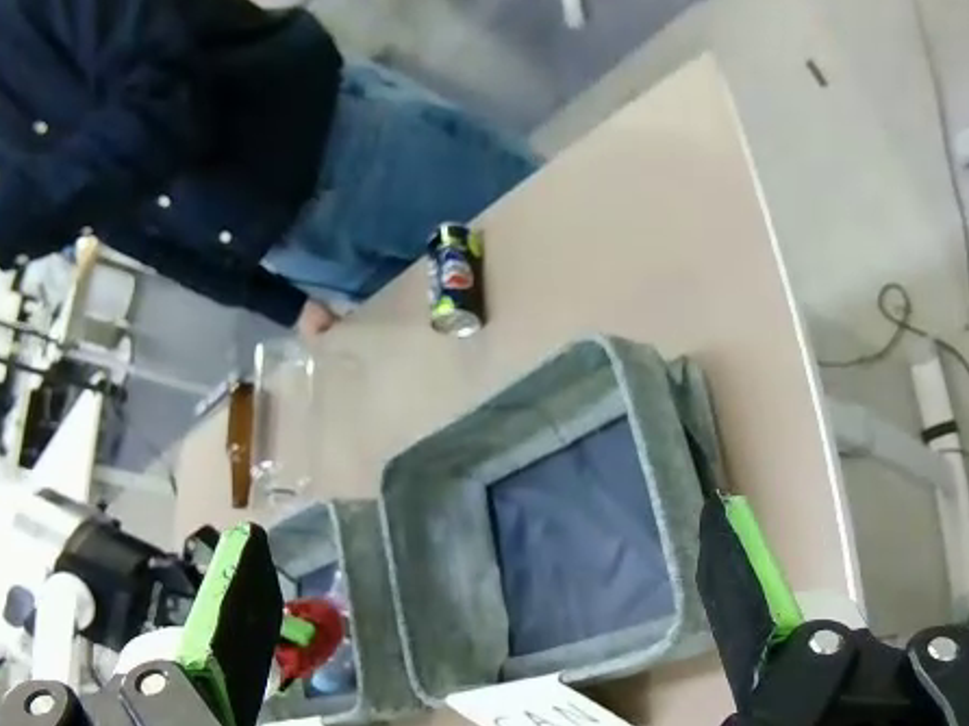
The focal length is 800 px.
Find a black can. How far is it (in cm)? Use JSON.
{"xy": [455, 279], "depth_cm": 80.9}
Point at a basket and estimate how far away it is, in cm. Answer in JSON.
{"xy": [633, 379], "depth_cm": 51.0}
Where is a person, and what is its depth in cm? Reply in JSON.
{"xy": [157, 94], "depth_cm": 72.3}
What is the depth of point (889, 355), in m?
1.28
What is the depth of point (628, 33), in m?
2.08
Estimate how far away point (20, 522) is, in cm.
51.9
